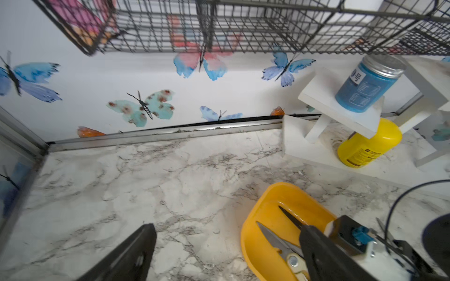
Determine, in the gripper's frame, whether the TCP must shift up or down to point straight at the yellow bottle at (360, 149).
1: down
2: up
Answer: 1
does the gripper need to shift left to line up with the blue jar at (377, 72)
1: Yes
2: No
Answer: 2
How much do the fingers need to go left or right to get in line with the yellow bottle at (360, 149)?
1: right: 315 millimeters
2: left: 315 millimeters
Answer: 1
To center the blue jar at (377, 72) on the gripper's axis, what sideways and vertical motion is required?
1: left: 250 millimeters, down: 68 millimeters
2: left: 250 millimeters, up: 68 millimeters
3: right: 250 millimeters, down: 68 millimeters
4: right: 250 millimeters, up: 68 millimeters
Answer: 4
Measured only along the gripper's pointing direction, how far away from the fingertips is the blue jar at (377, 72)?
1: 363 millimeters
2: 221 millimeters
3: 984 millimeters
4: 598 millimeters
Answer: 2
